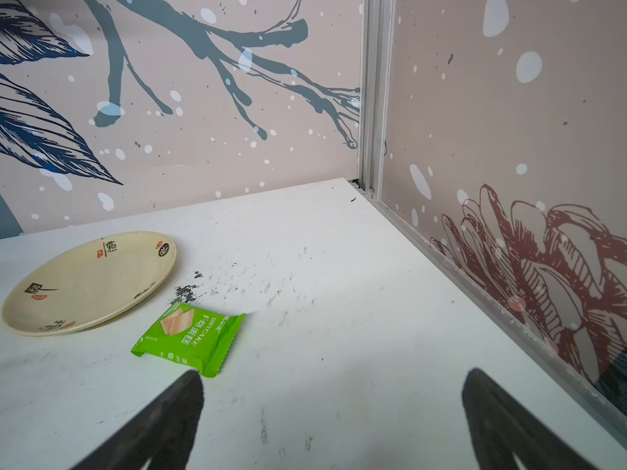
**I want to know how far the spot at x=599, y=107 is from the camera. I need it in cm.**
17.7 centimeters

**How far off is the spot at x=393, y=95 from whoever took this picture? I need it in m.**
0.426 meters

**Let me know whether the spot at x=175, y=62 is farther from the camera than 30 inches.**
Nope

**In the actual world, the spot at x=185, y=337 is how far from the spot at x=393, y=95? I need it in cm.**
42.9 centimeters

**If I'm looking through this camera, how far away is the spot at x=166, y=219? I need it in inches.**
17.0 inches

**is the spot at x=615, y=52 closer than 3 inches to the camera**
Nope

